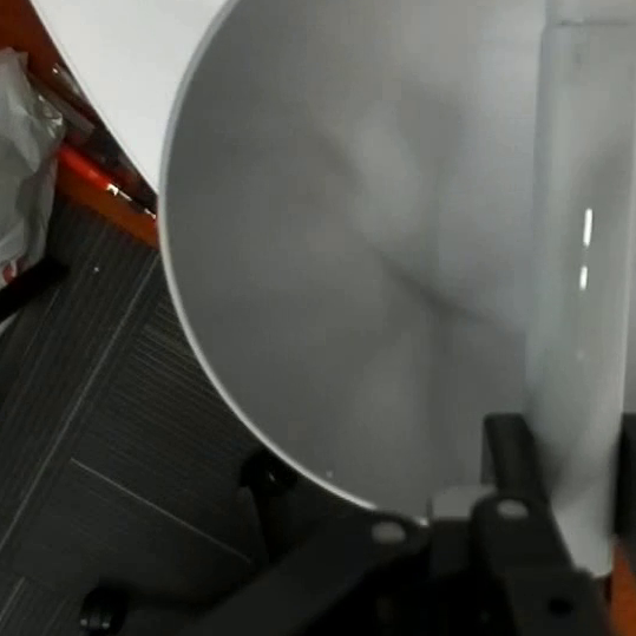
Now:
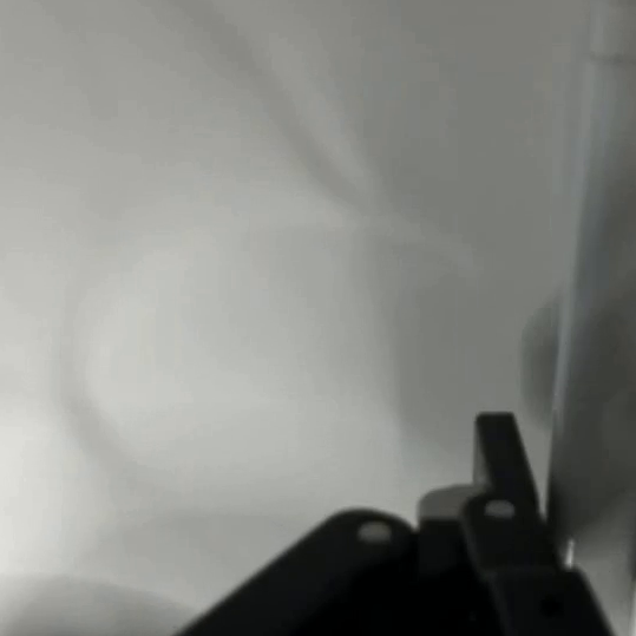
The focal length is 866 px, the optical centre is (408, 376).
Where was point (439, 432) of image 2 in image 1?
out of view
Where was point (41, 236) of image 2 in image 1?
out of view
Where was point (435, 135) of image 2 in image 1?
out of view
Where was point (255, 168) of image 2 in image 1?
out of view
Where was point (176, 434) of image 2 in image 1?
out of view
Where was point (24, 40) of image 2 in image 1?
out of view
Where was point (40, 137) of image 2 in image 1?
out of view
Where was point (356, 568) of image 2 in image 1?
on the gripper
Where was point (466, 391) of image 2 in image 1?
out of view
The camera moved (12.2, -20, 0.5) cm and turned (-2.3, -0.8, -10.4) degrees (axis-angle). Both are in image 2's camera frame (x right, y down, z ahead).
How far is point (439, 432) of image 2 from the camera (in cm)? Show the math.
In image 1: out of view, so can't triangulate
Depth ≈ 19.0 cm
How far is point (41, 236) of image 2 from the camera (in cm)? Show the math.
In image 1: out of view, so can't triangulate
Depth ≈ 18.5 cm
